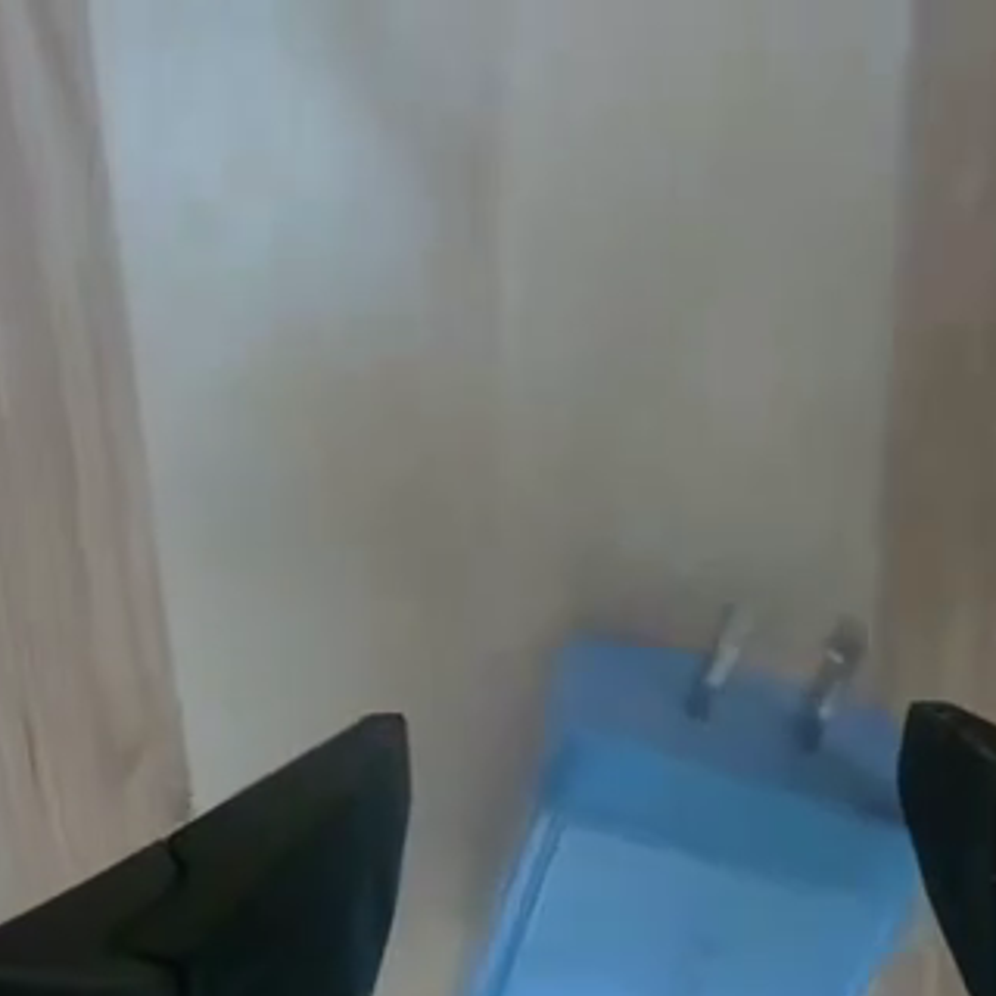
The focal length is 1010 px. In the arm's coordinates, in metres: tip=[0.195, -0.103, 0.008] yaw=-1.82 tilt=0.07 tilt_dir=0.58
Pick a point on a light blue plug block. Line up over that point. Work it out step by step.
Light blue plug block: pixel (680, 916)
Going straight down, the gripper lands at: (669, 745)
Gap right in the picture: about 0.002 m
Gap up in the picture: about -0.019 m
Picture right, in the arm's axes = (cos(yaw), sin(yaw)) = (cos(-1.82), sin(-1.82)) = (-0.247, -0.969)
Picture up, in the arm's axes = (-sin(yaw), cos(yaw)) = (0.969, -0.247)
Move = gap right * picture right + gap up * picture up = 0.002 * (-0.247, -0.969) + (-0.019) * (0.969, -0.247) = (-0.019, 0.003) m
New position = tip + move = (0.195, -0.103) + (-0.019, 0.003) = (0.176, -0.100) m
Length of the move = sqrt((-0.019)^2 + 0.003^2) = 0.019 m
Lined up to begin with (within 0.02 m)? 0.019 < 0.02, so yes
